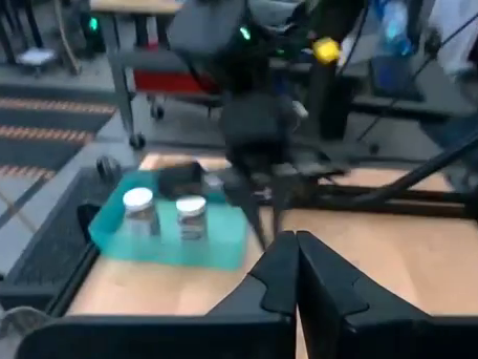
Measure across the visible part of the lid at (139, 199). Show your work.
True size ≈ 4.6 cm
Endpoints: (123, 199), (152, 199)
Apparent size = 152 − 123 = 29 px
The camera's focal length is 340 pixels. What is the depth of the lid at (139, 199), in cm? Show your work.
Distance = focal length × true size ÷ apparent size = 340 × 4.6 ÷ 29 = 53.9 cm
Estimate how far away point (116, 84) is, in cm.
225.2
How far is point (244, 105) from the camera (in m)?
0.287
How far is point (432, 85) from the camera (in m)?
1.184
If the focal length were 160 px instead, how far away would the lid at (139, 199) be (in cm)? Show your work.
Distance = focal length × true size ÷ apparent size = 160 × 4.6 ÷ 29 = 25.4 cm
